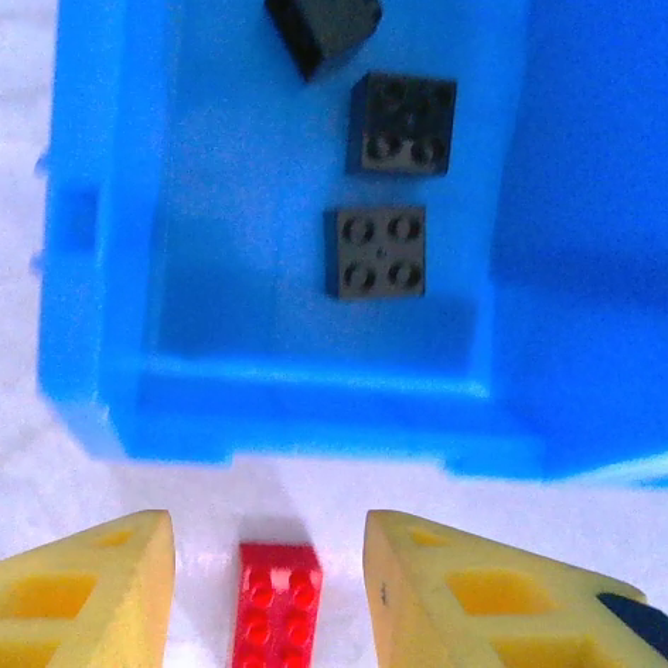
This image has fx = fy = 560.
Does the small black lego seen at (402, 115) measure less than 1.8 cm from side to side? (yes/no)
No.
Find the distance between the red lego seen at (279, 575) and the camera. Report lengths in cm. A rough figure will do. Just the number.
21
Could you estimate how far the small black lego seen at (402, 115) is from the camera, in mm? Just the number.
186
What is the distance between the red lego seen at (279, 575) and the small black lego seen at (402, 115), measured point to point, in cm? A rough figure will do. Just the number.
17
